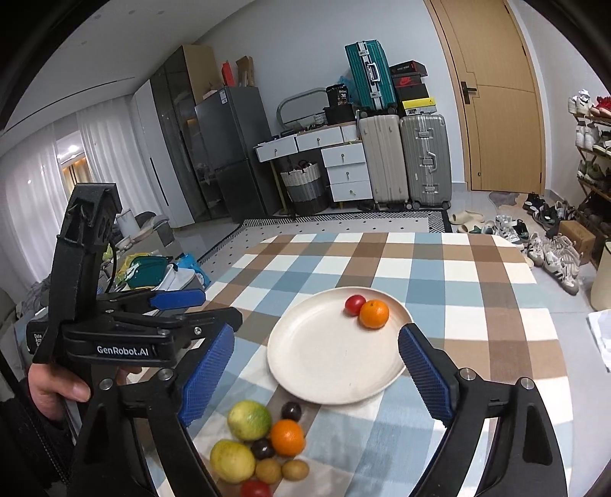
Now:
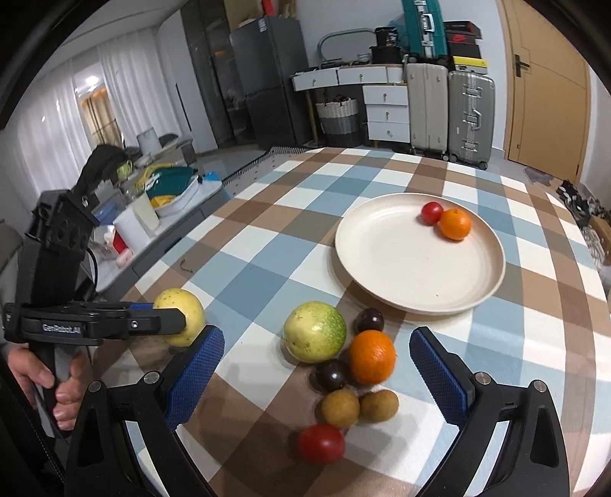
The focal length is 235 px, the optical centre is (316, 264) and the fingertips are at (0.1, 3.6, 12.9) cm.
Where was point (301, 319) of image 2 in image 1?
[234, 414]
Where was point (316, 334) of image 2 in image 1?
[245, 424]
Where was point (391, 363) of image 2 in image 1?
[301, 443]
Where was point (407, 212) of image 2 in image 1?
[333, 307]
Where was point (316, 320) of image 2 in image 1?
[244, 415]
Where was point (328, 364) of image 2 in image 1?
[259, 441]
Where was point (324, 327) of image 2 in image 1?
[249, 419]
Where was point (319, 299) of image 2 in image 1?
[253, 396]
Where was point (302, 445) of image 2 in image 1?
[243, 493]
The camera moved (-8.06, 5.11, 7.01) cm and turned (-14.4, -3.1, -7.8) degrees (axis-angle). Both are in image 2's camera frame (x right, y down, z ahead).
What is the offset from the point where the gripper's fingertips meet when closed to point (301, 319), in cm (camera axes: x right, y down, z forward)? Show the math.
In image 1: (234, 414)
Lens distortion: too large to triangulate
Estimated depth ≈ 16.5 cm
Right of the camera = (x − centre x) × depth / focal length = (301 − 316) × 16.5 / 235 = -1.1 cm
Down from the camera = (y − centre y) × depth / focal length = (319 − 264) × 16.5 / 235 = 3.9 cm
From the fingertips = (right, down, depth) − fingertips = (-1.1, 3.9, 16.5) − (0.1, 3.6, 12.9) = (-1.2, 0.3, 3.6) cm
Would the fingertips close on that exact spot? no
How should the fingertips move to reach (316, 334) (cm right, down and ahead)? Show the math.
In image 1: (245, 424)
Lens distortion: too large to triangulate
Estimated depth ≈ 15.9 cm
Right of the camera ≈ 0.0 cm
Down from the camera ≈ 4.9 cm
From the fingertips = (right, down, depth) − fingertips = (0.0, 4.9, 15.9) − (0.1, 3.6, 12.9) = (-0.1, 1.3, 3.0) cm
Would the fingertips close on that exact spot? no
